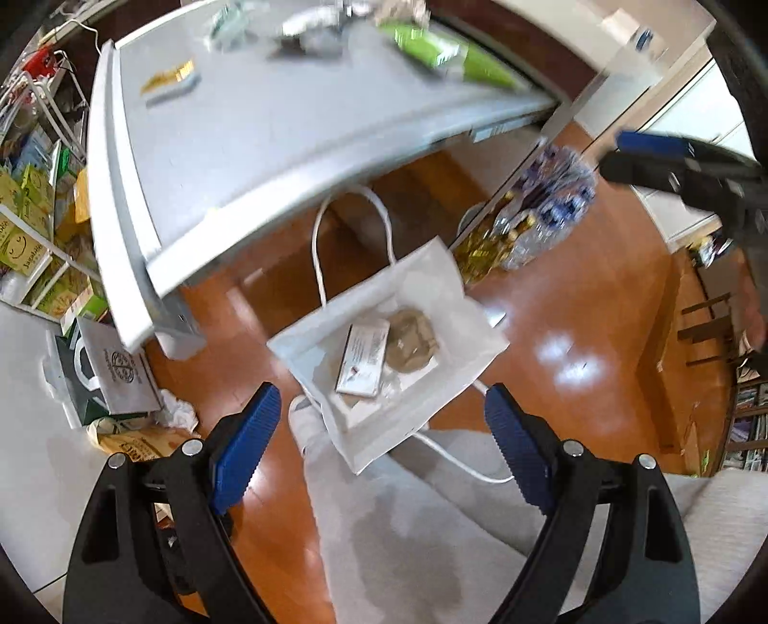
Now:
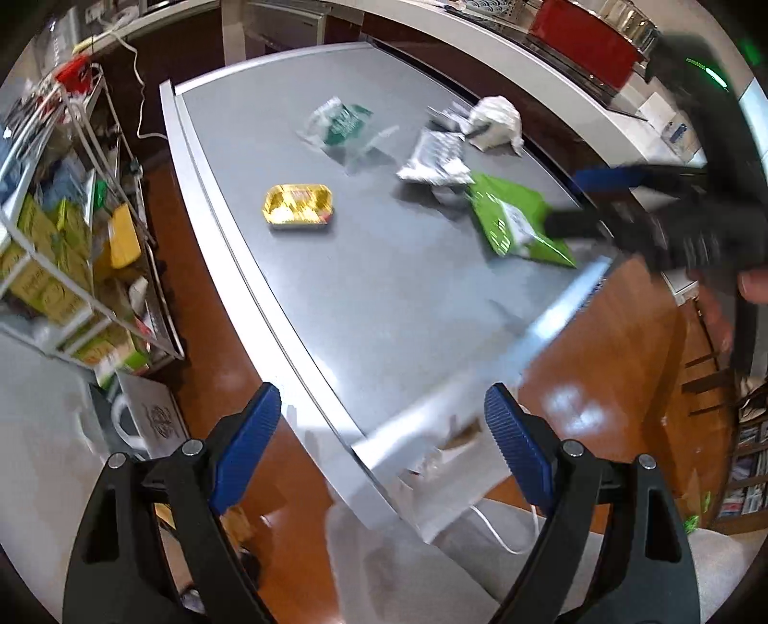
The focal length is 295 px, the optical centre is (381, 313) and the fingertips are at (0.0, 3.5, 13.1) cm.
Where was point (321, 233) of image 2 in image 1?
[185, 94]
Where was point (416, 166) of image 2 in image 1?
[284, 26]
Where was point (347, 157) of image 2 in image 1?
[223, 41]
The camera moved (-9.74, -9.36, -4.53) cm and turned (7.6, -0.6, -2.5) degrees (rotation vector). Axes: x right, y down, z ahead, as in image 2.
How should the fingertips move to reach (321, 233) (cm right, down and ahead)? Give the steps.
Same point in image 1: (185, 94)
Lens distortion: too large to triangulate
Depth ≈ 20.5 cm
Right of the camera ≈ -4.4 cm
Down from the camera ≈ -5.8 cm
Offset = (right, down, depth) - fingertips = (-4.4, -5.8, 20.5) - (0.0, 3.5, 13.1) = (-4.4, -9.3, 7.4) cm
Would the fingertips close on that exact spot? no
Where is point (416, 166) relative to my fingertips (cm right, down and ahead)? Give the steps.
Same point in image 1: (284, 26)
Lens distortion: too large to triangulate
Depth ≈ 22.0 cm
Right of the camera ≈ 2.9 cm
Down from the camera ≈ -12.1 cm
Offset = (right, down, depth) - fingertips = (2.9, -12.1, 22.0) - (0.0, 3.5, 13.1) = (2.9, -15.6, 8.9) cm
Would the fingertips close on that exact spot? no
